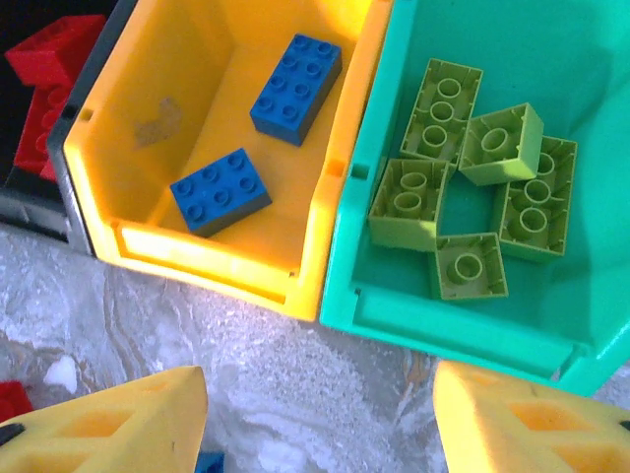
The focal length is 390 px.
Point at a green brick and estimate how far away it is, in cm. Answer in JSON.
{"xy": [502, 140], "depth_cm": 19.2}
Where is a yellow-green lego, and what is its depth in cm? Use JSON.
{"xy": [530, 217], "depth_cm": 19.4}
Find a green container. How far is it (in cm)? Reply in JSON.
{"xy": [556, 56], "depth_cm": 19.8}
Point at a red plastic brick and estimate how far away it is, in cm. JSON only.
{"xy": [49, 58], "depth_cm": 22.3}
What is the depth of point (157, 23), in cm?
18.6
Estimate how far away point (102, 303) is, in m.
0.228
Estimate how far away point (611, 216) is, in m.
0.161
